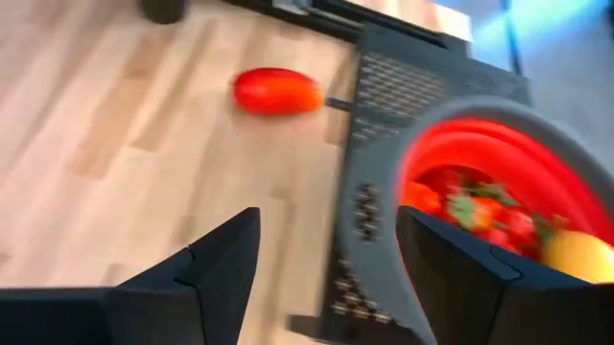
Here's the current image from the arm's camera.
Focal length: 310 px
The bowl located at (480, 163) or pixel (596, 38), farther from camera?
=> pixel (596, 38)
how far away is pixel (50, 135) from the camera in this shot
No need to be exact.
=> 34 centimeters
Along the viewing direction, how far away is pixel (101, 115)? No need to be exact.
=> 37 centimeters
